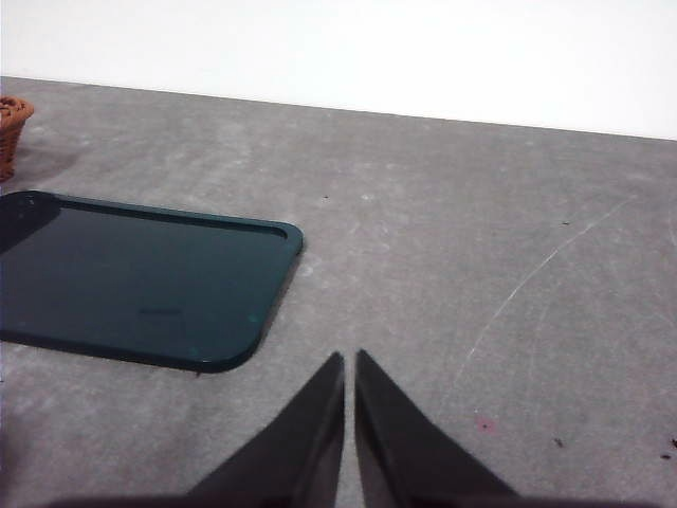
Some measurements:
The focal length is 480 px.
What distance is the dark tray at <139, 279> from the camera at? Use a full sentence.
The dark tray at <139, 279> has a depth from the camera of 333 millimeters.
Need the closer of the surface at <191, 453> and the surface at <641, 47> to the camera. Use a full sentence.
Looking at the surface at <191, 453> and the surface at <641, 47>, the camera sits closer to the surface at <191, 453>.
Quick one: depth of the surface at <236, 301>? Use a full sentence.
The estimated depth of the surface at <236, 301> from the camera is 319 millimeters.
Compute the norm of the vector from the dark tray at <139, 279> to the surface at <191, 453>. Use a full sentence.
Between the dark tray at <139, 279> and the surface at <191, 453>, the distance is 148 millimeters.
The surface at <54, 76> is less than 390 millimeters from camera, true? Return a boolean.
false
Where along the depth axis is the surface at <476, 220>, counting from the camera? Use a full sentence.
Seen from the camera, the surface at <476, 220> lies at a depth of 438 millimeters.
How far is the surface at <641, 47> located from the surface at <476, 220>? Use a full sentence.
The estimated distance from the surface at <476, 220> to the surface at <641, 47> is 382 millimeters.
